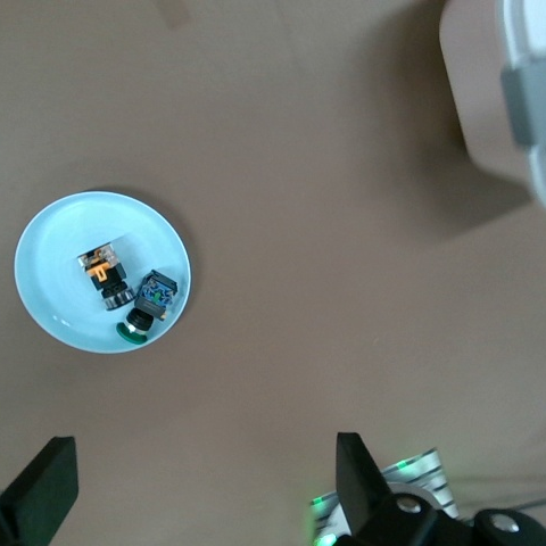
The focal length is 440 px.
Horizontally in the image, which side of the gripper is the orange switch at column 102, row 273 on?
left
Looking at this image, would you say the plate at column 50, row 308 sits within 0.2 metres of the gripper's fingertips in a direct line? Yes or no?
no
